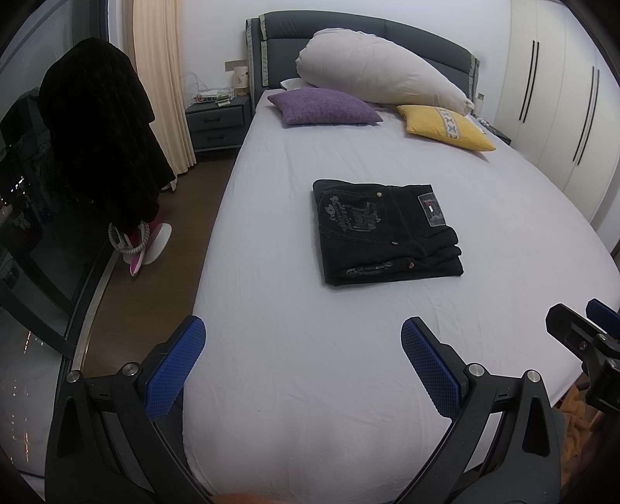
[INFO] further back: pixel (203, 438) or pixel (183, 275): pixel (183, 275)
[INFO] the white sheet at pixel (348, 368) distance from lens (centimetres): 24.9
